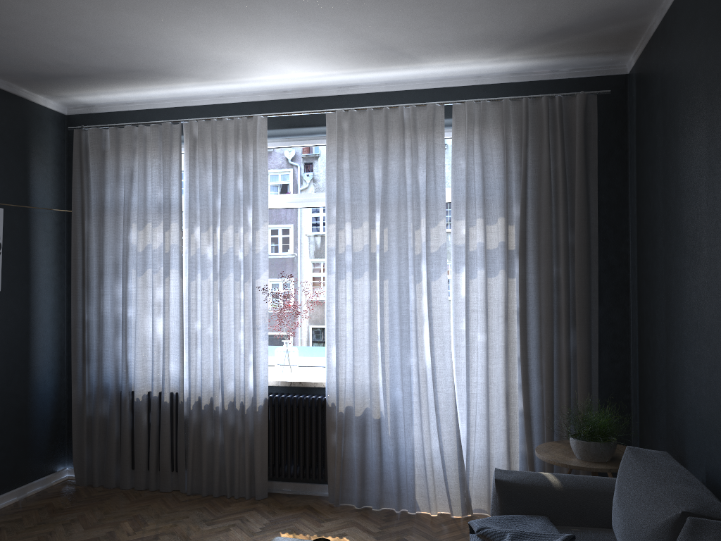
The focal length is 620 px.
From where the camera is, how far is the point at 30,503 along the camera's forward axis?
445cm

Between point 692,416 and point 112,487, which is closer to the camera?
point 692,416

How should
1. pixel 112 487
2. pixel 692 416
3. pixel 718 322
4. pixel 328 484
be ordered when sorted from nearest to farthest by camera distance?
pixel 718 322, pixel 692 416, pixel 328 484, pixel 112 487

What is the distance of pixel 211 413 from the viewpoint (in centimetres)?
461

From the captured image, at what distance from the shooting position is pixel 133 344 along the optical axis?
188 inches

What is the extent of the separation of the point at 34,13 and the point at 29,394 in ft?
8.97

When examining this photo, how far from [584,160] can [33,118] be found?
13.2 ft

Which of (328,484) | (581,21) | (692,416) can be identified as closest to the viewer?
(692,416)

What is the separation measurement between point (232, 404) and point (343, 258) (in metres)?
1.36

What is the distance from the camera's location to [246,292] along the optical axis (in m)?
4.50

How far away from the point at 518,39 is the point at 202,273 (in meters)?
2.67

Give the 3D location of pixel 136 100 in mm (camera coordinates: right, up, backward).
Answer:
(-1750, 1409, -4887)

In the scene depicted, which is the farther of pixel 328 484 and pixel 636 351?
pixel 328 484

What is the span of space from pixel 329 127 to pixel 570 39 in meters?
1.67

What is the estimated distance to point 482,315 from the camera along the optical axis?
4199mm

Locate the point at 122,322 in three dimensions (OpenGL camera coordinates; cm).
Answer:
(-182, -32, -476)

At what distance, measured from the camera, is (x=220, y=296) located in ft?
14.9

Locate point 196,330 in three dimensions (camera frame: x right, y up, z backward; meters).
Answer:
(-1.21, -0.37, -4.63)

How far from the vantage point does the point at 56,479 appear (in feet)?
16.1

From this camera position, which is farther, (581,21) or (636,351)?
(636,351)

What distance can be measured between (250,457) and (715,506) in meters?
3.18

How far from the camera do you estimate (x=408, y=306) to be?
425cm

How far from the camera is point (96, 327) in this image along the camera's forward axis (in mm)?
4805
